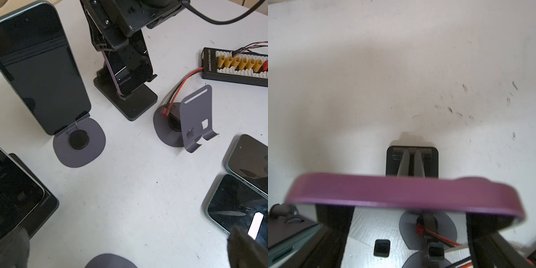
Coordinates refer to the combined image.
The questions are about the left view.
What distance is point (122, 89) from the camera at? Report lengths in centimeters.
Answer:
It's 30 centimeters away.
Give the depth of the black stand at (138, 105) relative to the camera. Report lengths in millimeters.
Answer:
358 millimeters.
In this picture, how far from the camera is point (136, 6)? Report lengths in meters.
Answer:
Roughly 0.19 meters from the viewpoint.
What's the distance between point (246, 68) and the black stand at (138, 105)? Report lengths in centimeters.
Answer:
Looks like 23 centimeters.
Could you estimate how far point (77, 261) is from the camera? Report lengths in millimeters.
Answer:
Approximately 259 millimeters.
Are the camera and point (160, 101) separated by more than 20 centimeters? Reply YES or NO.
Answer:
YES
